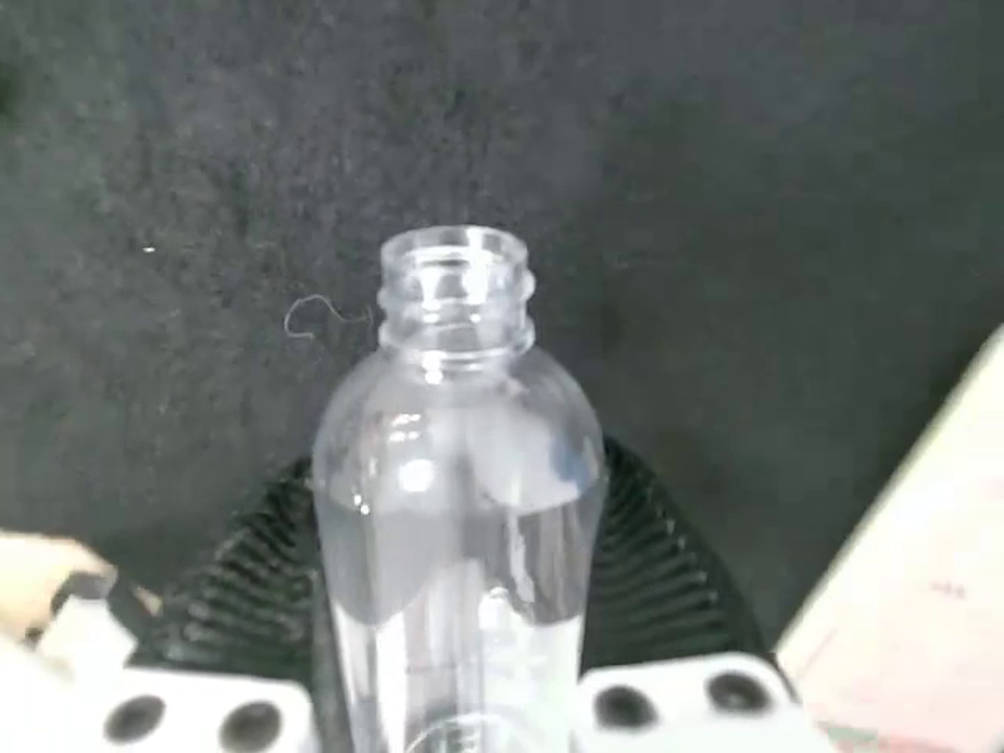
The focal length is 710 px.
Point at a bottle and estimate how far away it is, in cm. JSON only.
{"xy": [461, 471], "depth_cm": 10.4}
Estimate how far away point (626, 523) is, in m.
0.108
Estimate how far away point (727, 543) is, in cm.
16.8
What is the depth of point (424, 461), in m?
0.104
